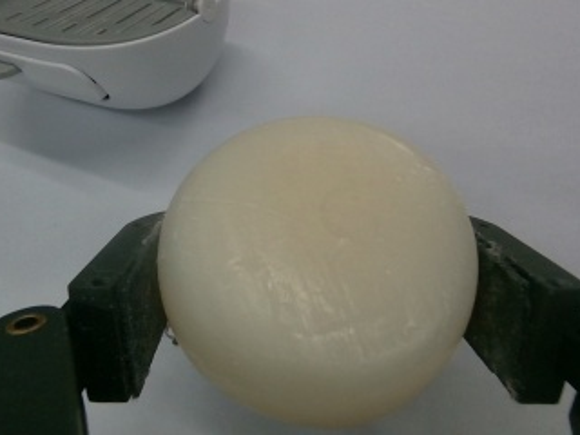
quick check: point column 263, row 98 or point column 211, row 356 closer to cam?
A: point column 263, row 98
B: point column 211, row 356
B
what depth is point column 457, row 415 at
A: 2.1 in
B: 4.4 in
B
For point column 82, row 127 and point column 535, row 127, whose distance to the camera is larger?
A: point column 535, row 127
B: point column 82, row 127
B
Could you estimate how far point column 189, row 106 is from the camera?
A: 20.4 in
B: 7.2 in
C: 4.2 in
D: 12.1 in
B
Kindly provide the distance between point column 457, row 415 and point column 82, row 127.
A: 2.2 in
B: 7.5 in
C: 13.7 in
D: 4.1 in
B
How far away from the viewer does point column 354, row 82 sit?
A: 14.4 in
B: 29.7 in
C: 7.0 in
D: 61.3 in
C
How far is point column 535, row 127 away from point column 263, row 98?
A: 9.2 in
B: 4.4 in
B
